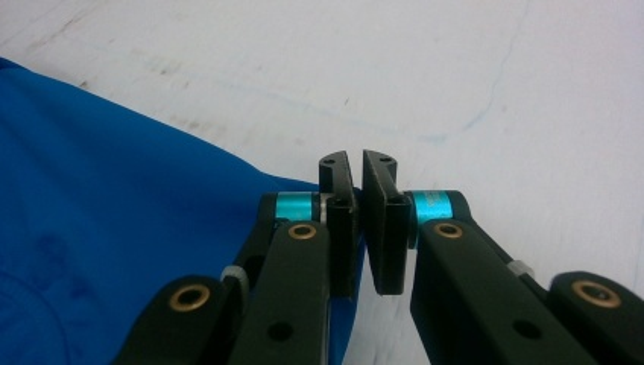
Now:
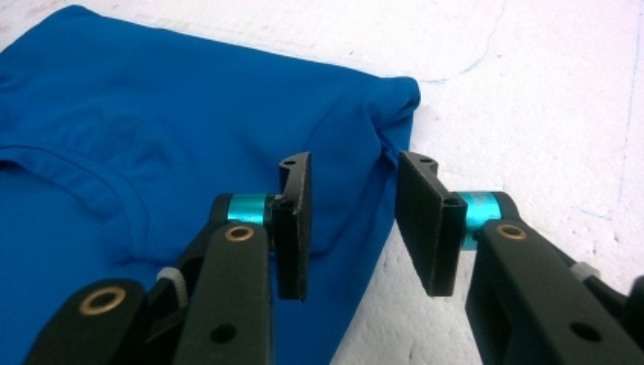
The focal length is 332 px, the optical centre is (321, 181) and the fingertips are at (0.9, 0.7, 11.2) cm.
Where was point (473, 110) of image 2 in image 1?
[473, 176]
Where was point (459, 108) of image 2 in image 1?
[459, 173]
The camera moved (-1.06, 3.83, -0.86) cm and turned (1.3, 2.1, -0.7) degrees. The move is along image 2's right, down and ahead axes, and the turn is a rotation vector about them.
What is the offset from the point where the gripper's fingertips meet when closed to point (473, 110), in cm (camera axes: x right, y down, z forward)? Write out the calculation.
Match in image 1: (473, 176)
Lens distortion: small
With the camera's turn undone = (473, 176) rotated by (-1.3, -2.1, 0.7) degrees = (459, 185)
Shift in y = 185 - 110 = 75 px
Pixels from centre = 185 - 181 = 4 px
Depth = (focal length * move down - pixels from centre * move ahead) / shift = (332 * 3.83 - 4 * (-0.86)) / 75 = (1271.56 - (-3.44)) / 75 = 1275 / 75 = 17.0 cm
Right of the camera = (x - centre x) * depth / focal length = (473 - 321) * 17.0 / 332 = 7.8 cm
Down from the camera = (y - centre y) * depth / focal length = (110 - 181) * 17.0 / 332 = -3.6 cm
Offset = (right, down, depth) - fingertips = (7.8, -3.6, 17.0) - (0.9, 0.7, 11.2) = (6.9, -4.3, 5.8) cm
Between the fingers? no
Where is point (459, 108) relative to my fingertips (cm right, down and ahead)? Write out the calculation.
Match in image 1: (459, 173)
Lens distortion: small
With the camera's turn undone = (459, 173) rotated by (-1.3, -2.1, 0.7) degrees = (445, 182)
Shift in y = 182 - 108 = 74 px
Pixels from centre = 182 - 181 = 1 px
Depth = (focal length * move down - pixels from centre * move ahead) / shift = (332 * 3.83 - 1 * (-0.86)) / 74 = (1271.56 - (-0.86)) / 74 = 1272.42 / 74 = 17.2 cm
Right of the camera = (x - centre x) * depth / focal length = (459 - 321) * 17.2 / 332 = 7.1 cm
Down from the camera = (y - centre y) * depth / focal length = (108 - 181) * 17.2 / 332 = -3.8 cm
Offset = (right, down, depth) - fingertips = (7.1, -3.8, 17.2) - (0.9, 0.7, 11.2) = (6.2, -4.5, 6.0) cm
Between the fingers? no
